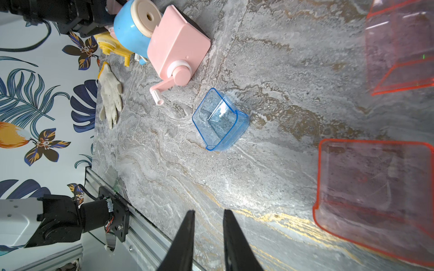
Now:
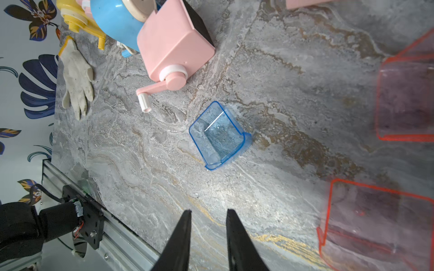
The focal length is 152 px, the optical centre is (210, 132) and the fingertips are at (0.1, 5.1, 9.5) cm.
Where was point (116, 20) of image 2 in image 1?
[130, 36]
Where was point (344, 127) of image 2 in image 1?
[336, 93]
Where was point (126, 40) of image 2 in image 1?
[140, 51]
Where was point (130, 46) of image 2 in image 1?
[144, 56]
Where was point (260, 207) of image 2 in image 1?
[261, 186]
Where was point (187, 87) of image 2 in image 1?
[192, 84]
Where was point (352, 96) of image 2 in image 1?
[340, 61]
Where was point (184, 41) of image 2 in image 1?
[181, 35]
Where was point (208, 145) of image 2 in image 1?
[212, 133]
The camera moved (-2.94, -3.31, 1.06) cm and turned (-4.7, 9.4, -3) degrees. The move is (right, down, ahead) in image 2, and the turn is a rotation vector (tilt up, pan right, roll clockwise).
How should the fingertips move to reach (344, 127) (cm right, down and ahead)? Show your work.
In image 1: (336, 93)
Lens distortion: small
Without the rotation = (336, 93) rotated by (4.7, -9.4, 3) degrees = (303, 90)
Parallax in x = 303 - 344 = -41 px
Pixels from centre = 303 - 210 = 93 px
Depth = (focal length * move right - pixels from centre * move ahead) / parallax = (152 * (-2.94) - 93 * 1.06) / (-41) = (-446.88 - 98.58) / (-41) = -545.46 / (-41) = 13.3 cm
Right of the camera = (x - centre x) * depth / focal length = (344 - 210) * 13.3 / 152 = 11.7 cm
Down from the camera = (y - centre y) * depth / focal length = (127 - 132) * 13.3 / 152 = -0.4 cm
Offset = (right, down, depth) - fingertips = (11.7, -0.4, 13.3) - (0.1, 5.1, 9.5) = (11.6, -5.5, 3.8) cm
Between the fingers? no
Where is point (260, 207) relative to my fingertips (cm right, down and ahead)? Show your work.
In image 1: (261, 186)
Lens distortion: small
Without the rotation = (261, 186) rotated by (4.7, -9.4, 3) degrees = (231, 172)
Parallax in y = 172 - 207 = -35 px
Pixels from centre = 172 - 132 = 40 px
Depth = (focal length * move down - pixels from centre * move ahead) / parallax = (152 * (-3.31) - 40 * 1.06) / (-35) = (-503.12 - 42.4) / (-35) = -545.52 / (-35) = 15.6 cm
Right of the camera: about 5.1 cm
Down from the camera: about 7.1 cm
Offset = (right, down, depth) - fingertips = (5.1, 7.1, 15.6) - (0.1, 5.1, 9.5) = (5.0, 2.0, 6.1) cm
Between the fingers? no
